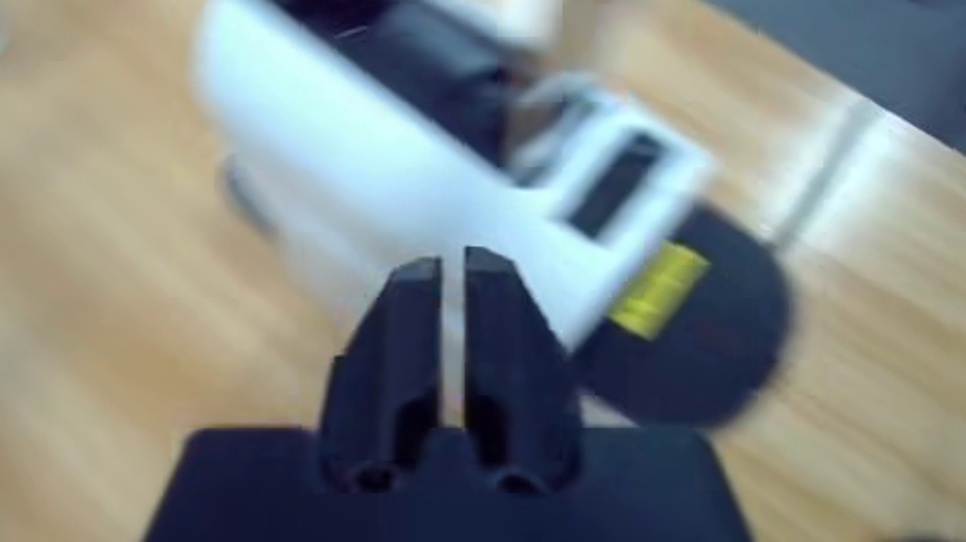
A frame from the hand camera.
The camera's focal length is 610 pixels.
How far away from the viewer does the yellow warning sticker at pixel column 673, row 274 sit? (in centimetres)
25.0 centimetres.
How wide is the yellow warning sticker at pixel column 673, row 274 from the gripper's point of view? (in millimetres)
19 millimetres.
